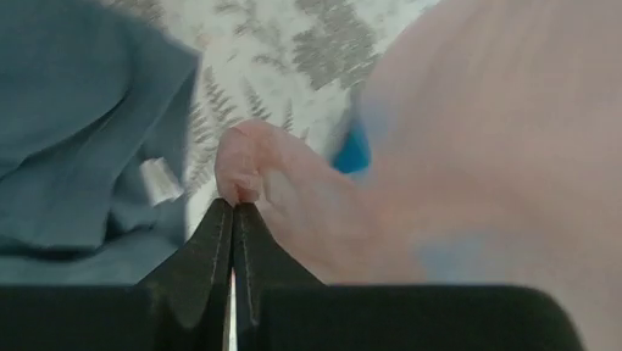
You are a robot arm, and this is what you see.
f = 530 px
Operator: I'm trying to figure out if the surface at 99,237 or the surface at 455,336 is closer to the camera. Which? Reply in plain English.
Robot: The surface at 455,336 is closest.
Operator: Judging from the image, how far is the surface at 345,129 from the surface at 31,38? Reply in plain English.
Robot: Around 25.2 cm, point to point.
Operator: What is the distance between the camera and the surface at 205,110? Reply in plain English.
Robot: The surface at 205,110 sits about 34.1 cm away.
Operator: Does the surface at 21,263 appear deeper in the image than the surface at 345,129? True or false?
Robot: false
Operator: The surface at 105,109 — depth? Reply in plain English.
Robot: The surface at 105,109 sits about 27.4 cm away.
Operator: Camera-to-surface at 31,38 range? Reply in plain English.
Robot: The camera is 24.8 cm from the surface at 31,38.
Operator: Can you estimate how far the surface at 21,263 is from the surface at 105,109? Reply in plain English.
Robot: I'd say 9.0 cm.
